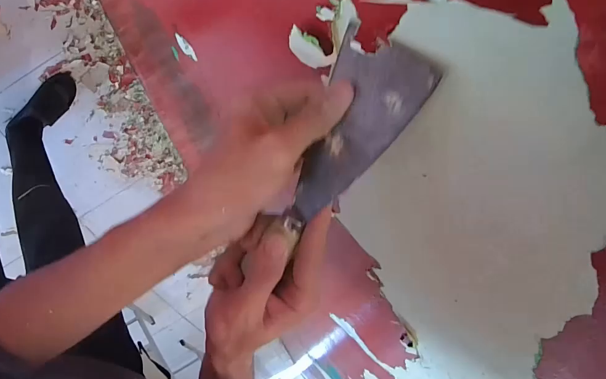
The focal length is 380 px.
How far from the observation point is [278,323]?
0.806 feet

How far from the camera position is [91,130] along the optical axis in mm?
1078

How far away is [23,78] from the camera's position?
0.818m

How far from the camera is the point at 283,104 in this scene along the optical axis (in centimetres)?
22.8

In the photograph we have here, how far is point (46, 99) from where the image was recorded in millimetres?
878

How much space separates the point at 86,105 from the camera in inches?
40.00

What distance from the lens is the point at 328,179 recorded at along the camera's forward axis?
0.222 m

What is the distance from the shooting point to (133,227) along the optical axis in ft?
0.689

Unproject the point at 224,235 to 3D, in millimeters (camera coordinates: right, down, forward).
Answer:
(-47, 28, 228)

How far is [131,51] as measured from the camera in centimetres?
96.2
